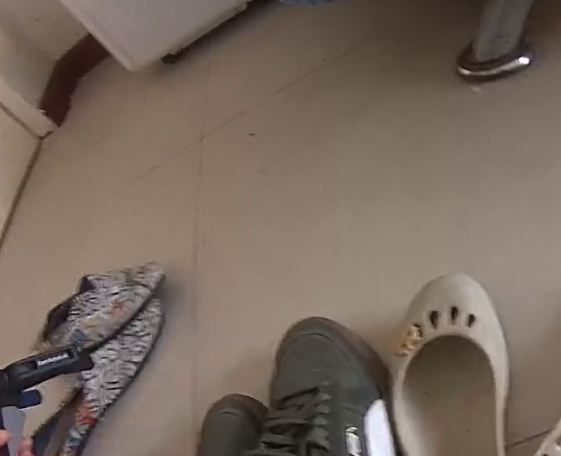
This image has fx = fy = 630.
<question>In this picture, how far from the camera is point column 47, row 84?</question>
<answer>roughly 140.5cm</answer>
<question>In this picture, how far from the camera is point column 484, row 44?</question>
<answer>roughly 65.5cm</answer>
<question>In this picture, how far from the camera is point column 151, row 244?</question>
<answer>roughly 86.8cm</answer>
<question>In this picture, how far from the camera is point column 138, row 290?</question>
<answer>roughly 74.6cm</answer>
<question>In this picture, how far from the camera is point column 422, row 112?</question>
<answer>roughly 69.2cm</answer>
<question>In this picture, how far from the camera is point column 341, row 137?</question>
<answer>roughly 75.3cm</answer>
